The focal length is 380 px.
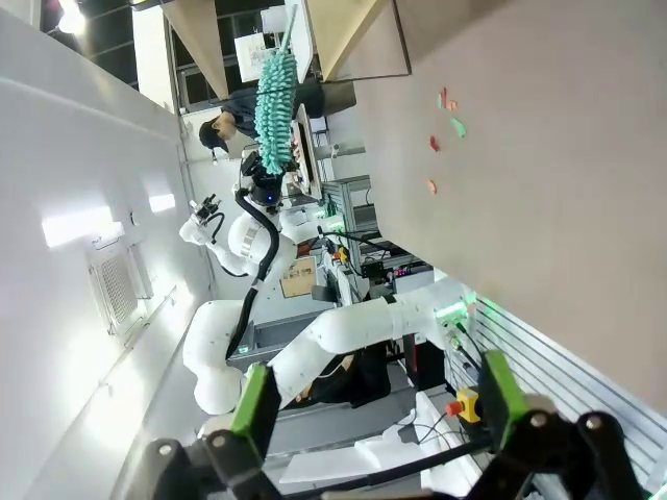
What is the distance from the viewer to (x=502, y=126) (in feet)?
1.342

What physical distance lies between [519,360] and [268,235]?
630 millimetres

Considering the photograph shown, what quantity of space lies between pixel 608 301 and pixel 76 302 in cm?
278.9

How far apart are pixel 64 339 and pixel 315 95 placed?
226.3 cm

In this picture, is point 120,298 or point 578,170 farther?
point 120,298

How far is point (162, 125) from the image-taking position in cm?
542.5

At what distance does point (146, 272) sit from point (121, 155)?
130.7 cm

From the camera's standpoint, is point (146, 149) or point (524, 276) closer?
point (524, 276)

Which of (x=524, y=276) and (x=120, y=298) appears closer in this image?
(x=524, y=276)

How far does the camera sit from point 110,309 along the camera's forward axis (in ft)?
8.870

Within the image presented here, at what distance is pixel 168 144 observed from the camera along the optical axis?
18.765 feet

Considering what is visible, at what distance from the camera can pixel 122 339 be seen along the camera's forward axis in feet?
9.097

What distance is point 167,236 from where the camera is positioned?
472.6 cm

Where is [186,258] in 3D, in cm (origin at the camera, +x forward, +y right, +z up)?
(541.5, -208.5, 1.7)

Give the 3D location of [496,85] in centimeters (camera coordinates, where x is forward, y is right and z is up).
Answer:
(39.3, 20.6, 21.0)

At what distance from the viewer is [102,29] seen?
4.871 metres

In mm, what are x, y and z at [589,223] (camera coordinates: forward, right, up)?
(302, 253, 35)

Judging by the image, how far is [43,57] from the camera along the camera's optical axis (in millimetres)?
2021

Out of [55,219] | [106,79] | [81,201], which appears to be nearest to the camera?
[55,219]

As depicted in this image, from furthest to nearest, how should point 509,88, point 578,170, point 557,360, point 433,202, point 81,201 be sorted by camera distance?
point 81,201 > point 433,202 > point 557,360 > point 509,88 > point 578,170

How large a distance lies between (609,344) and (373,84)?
768 millimetres

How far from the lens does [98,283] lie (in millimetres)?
2586

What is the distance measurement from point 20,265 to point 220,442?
7.686ft
